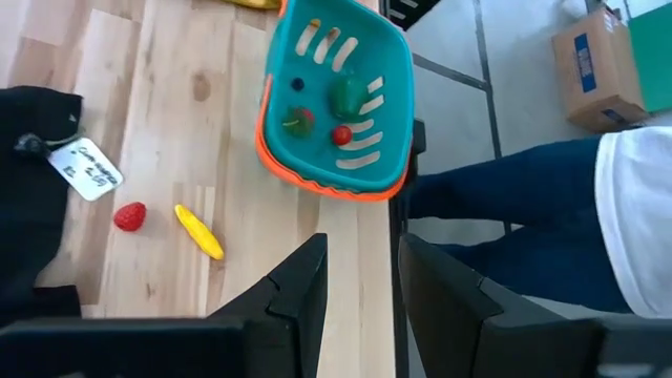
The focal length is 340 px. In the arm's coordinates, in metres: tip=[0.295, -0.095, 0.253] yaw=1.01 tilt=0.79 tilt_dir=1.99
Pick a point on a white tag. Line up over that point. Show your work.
White tag: at (80, 162)
Where the gripper would land: (214, 278)
Offset right in the picture ≈ -0.126 m
Offset up in the picture ≈ 0.097 m
Picture right, in the arm's axes = (cos(yaw), sin(yaw)) = (cos(1.01), sin(1.01)) = (0.532, 0.847)
Picture up, in the arm's axes = (-sin(yaw), cos(yaw)) = (-0.847, 0.532)
Move = offset right · picture right + offset up · picture up = -0.126 · (0.532, 0.847) + 0.097 · (-0.847, 0.532) = (-0.149, -0.055) m
Goal = tip + move = (0.295, -0.095) + (-0.149, -0.055) = (0.146, -0.150) m
Distance to move = √((-0.149)² + (-0.055)²) = 0.159 m
Lined up before the move (within 0.02 m)? 0.159 ≥ 0.02, so no
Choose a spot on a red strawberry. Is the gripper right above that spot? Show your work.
Red strawberry: at (129, 215)
Where the gripper would land: (214, 278)
Offset right in the picture ≈ -0.080 m
Offset up in the picture ≈ 0.051 m
Picture right, in the arm's axes = (cos(yaw), sin(yaw)) = (cos(1.01), sin(1.01)) = (0.532, 0.847)
Picture up, in the arm's axes = (-sin(yaw), cos(yaw)) = (-0.847, 0.532)
Move = offset right · picture right + offset up · picture up = -0.080 · (0.532, 0.847) + 0.051 · (-0.847, 0.532) = (-0.086, -0.041) m
Goal = tip + move = (0.295, -0.095) + (-0.086, -0.041) = (0.209, -0.136) m
Distance to move = √((-0.086)² + (-0.041)²) = 0.095 m
Lined up (within 0.02 m)? 0.095 ≥ 0.02, so no
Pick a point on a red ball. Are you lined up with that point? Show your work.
Red ball: at (341, 132)
Where the gripper would land: (214, 278)
Offset right in the picture ≈ 0.133 m
Offset up in the picture ≈ 0.179 m
Picture right, in the arm's axes = (cos(yaw), sin(yaw)) = (cos(1.01), sin(1.01)) = (0.532, 0.847)
Picture up, in the arm's axes = (-sin(yaw), cos(yaw)) = (-0.847, 0.532)
Move = offset right · picture right + offset up · picture up = 0.133 · (0.532, 0.847) + 0.179 · (-0.847, 0.532) = (-0.081, 0.208) m
Goal = tip + move = (0.295, -0.095) + (-0.081, 0.208) = (0.214, 0.113) m
Distance to move = √((-0.081)² + 0.208²) = 0.223 m
Lined up (within 0.02 m)? 0.223 ≥ 0.02, so no
